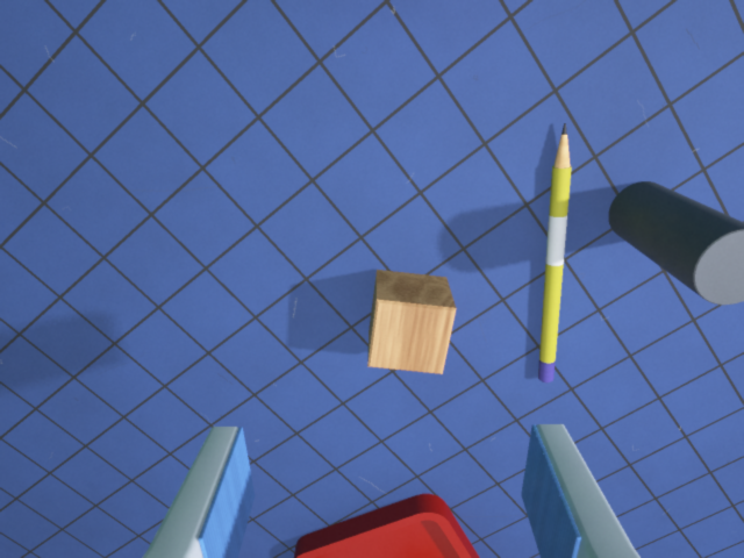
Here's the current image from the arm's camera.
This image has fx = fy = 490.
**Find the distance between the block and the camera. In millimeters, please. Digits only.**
195

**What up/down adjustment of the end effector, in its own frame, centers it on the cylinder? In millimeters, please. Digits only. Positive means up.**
+31

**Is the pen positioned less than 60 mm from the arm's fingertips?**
no

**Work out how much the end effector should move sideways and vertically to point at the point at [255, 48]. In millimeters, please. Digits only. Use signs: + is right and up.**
[-49, +86]

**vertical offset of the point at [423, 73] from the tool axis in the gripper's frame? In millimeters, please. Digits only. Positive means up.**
+78

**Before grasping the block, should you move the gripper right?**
yes

